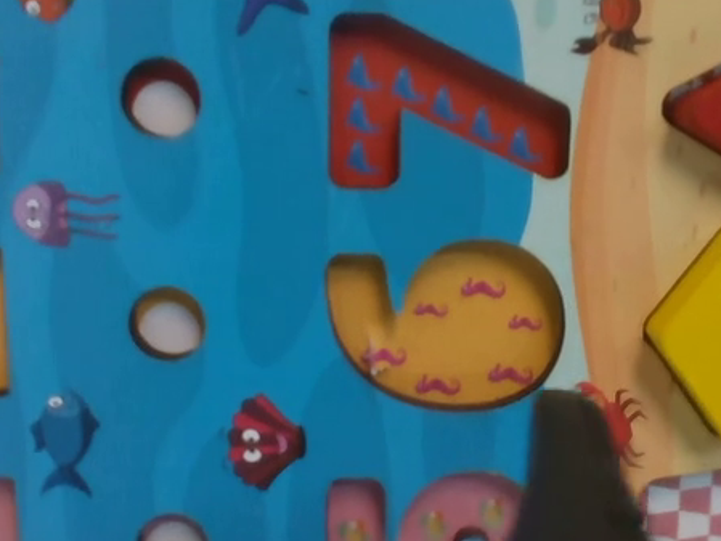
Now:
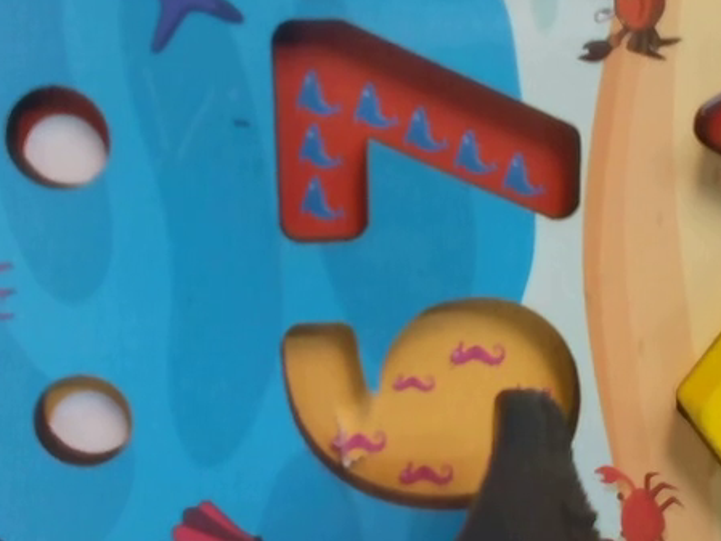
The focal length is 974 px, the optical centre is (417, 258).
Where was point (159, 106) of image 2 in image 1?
[240, 77]
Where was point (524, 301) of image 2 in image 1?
[521, 243]
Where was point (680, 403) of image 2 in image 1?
[646, 333]
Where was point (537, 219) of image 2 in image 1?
[534, 178]
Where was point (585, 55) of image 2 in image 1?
[576, 49]
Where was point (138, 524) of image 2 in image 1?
[206, 411]
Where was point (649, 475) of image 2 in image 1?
[619, 392]
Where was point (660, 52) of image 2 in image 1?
[635, 49]
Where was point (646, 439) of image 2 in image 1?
[616, 362]
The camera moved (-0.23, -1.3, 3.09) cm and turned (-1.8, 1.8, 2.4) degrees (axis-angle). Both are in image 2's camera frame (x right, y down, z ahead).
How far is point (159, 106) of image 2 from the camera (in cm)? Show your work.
Match in image 1: (240, 77)
Lens distortion: small
Without the rotation = (240, 77) rotated by (1.8, -1.8, -2.4) degrees = (199, 52)
Shift in y = 52 - 106 = -54 px
Pixels from centre = 52 - 258 = -206 px
Depth = (focal length * move down - pixels from centre * move ahead) / shift = (974 * (-1.3) - (-206) * 3.09) / (-54) = (-1266.2 - (-636.54)) / (-54) = -629.66 / (-54) = 11.7 cm
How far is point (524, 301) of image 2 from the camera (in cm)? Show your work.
Match in image 1: (521, 243)
Lens distortion: small
Without the rotation = (521, 243) rotated by (1.8, -1.8, -2.4) degrees = (489, 209)
Shift in y = 209 - 301 = -92 px
Pixels from centre = 209 - 258 = -49 px
Depth = (focal length * move down - pixels from centre * move ahead) / shift = (974 * (-1.3) - (-49) * 3.09) / (-92) = (-1266.2 - (-151.41)) / (-92) = -1114.79 / (-92) = 12.1 cm
